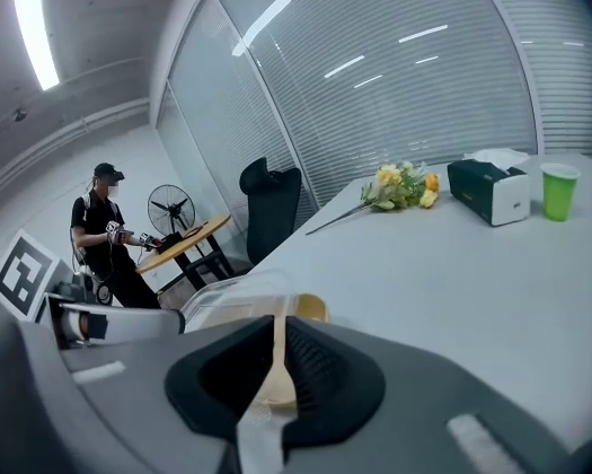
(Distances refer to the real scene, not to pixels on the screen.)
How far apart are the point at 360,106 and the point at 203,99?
1.209 m

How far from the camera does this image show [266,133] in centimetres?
90.8

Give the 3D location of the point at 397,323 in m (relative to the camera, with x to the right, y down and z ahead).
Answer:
(0.107, 0.089, 0.156)

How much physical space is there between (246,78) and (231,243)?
176.4 cm

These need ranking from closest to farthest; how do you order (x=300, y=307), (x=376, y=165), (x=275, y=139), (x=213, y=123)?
(x=300, y=307), (x=376, y=165), (x=275, y=139), (x=213, y=123)

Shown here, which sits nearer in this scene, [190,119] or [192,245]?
[192,245]

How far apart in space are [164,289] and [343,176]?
2.816 metres

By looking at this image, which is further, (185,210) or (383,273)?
(185,210)

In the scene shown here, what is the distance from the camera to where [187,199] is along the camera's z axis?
6.340 ft

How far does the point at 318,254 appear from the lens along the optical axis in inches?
12.93

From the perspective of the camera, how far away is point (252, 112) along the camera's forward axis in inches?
34.21

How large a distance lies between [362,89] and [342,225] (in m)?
0.591

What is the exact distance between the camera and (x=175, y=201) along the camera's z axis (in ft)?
6.311

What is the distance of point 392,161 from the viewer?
63.9 centimetres

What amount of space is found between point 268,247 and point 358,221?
0.624 meters

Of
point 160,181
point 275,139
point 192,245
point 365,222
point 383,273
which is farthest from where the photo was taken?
point 160,181

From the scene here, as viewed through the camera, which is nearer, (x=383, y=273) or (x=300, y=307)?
(x=300, y=307)

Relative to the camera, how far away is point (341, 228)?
387 millimetres

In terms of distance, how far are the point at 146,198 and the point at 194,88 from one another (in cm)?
173.3

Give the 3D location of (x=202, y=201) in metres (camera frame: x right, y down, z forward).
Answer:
(-1.207, -0.464, 1.987)

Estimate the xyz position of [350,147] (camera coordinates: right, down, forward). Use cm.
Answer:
(25.0, -40.2, 70.8)

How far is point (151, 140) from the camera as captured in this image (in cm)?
180.8

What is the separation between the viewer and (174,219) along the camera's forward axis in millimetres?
1986
